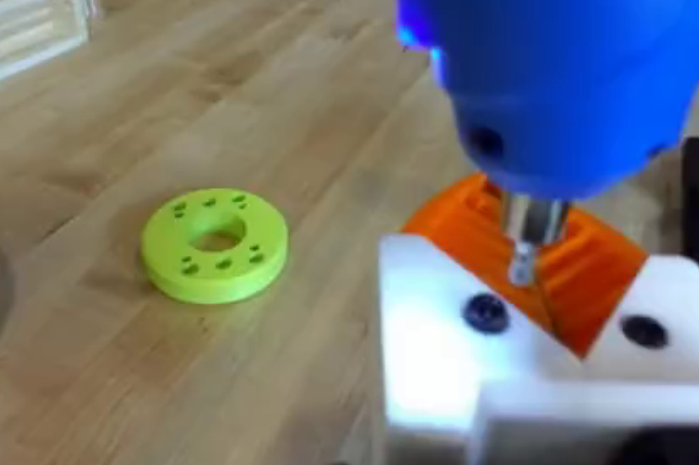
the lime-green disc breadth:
9.0 centimeters
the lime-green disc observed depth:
40.9 centimeters
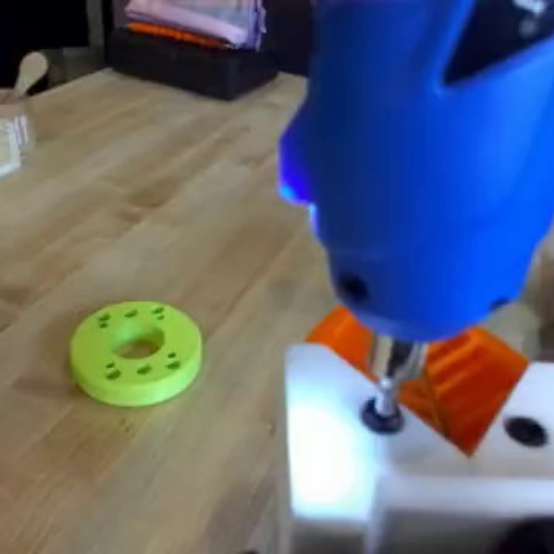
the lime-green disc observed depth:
40.9 centimeters
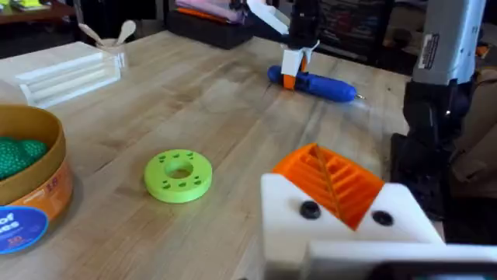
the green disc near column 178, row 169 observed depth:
40.9 centimeters
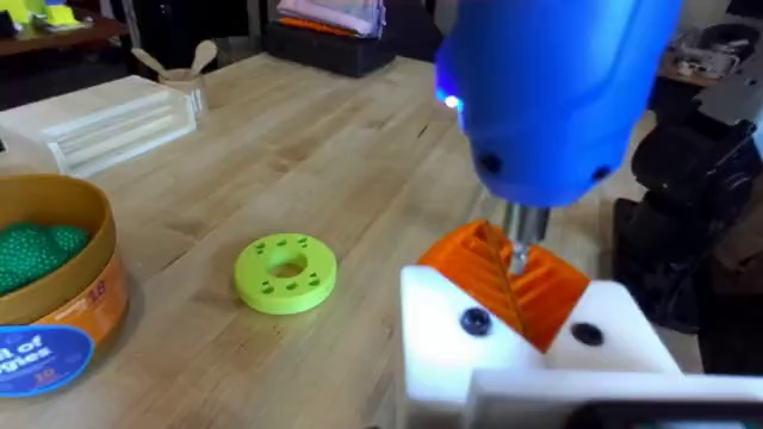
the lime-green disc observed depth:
40.8 centimeters
